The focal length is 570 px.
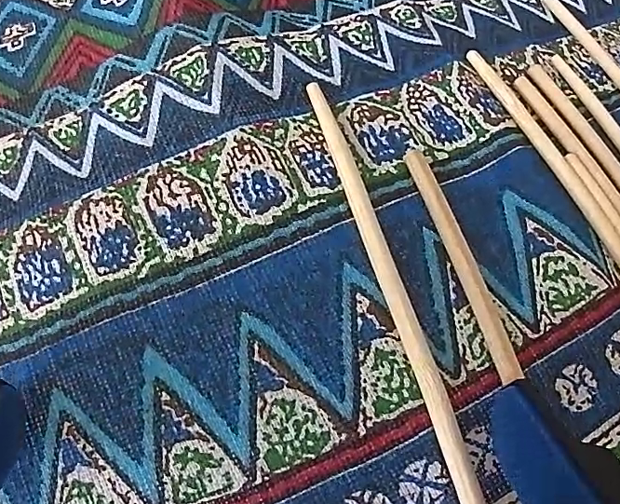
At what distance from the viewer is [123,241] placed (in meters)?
0.13

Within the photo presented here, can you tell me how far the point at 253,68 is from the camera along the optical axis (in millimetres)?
154

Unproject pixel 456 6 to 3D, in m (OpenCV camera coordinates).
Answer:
(0.051, -0.082, 0.177)

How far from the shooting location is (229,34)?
0.16 meters

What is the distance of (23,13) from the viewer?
0.538ft

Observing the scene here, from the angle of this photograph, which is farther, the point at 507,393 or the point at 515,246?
the point at 515,246

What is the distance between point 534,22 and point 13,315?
0.606 ft

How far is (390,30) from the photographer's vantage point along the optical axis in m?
0.17

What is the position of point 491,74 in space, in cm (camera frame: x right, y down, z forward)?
(5.4, -5.1, 15.7)

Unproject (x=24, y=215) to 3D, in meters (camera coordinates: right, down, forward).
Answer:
(-0.071, -0.009, 0.130)

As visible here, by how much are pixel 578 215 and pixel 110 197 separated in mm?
122

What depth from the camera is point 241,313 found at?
0.409 feet

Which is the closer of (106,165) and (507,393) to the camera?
(507,393)

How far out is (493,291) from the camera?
132 mm

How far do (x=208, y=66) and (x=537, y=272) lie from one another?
0.338 feet

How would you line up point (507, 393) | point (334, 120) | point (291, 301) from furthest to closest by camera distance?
1. point (334, 120)
2. point (291, 301)
3. point (507, 393)

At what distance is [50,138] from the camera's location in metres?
0.14

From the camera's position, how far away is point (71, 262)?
0.410 feet

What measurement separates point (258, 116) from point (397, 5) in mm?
67

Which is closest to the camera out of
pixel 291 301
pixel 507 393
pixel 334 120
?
pixel 507 393

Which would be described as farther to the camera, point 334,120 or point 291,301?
point 334,120

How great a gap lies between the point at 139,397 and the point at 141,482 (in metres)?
0.02

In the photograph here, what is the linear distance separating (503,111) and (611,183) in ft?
0.12
